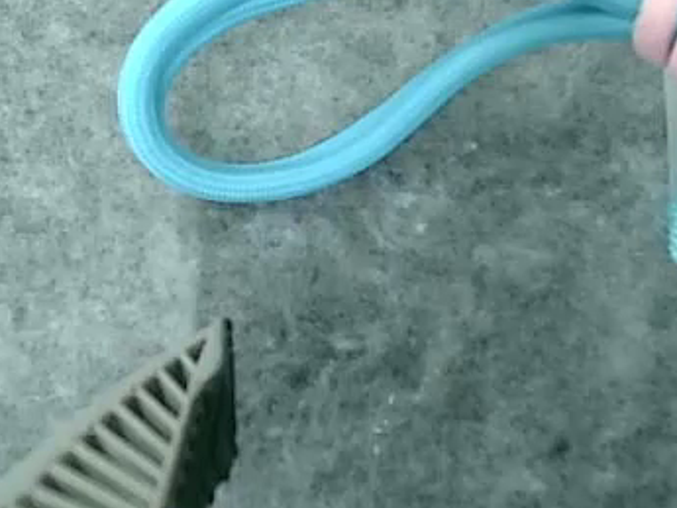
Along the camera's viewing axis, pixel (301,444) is 13 centimeters out.
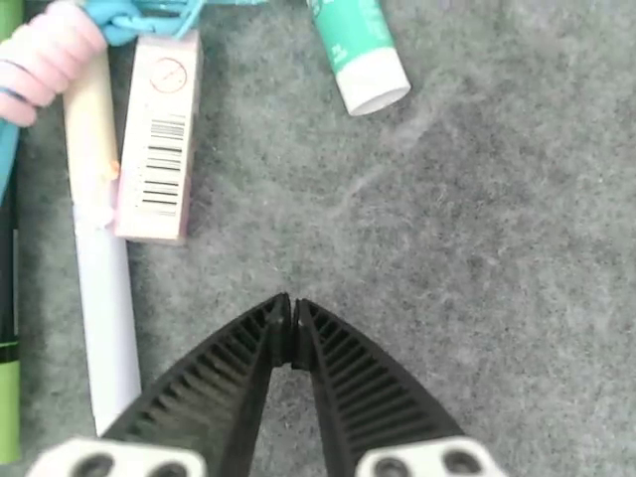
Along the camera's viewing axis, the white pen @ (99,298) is 13 centimeters out.
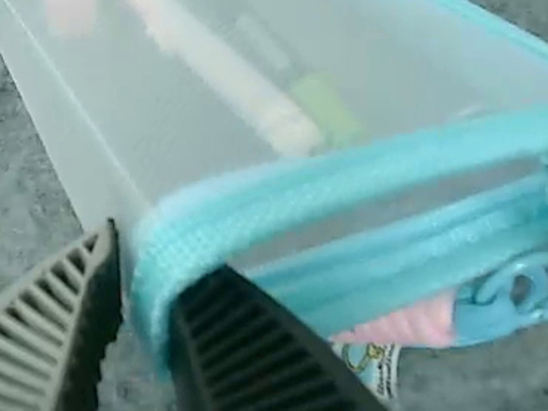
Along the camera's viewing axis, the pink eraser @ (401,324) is 15 centimeters out.
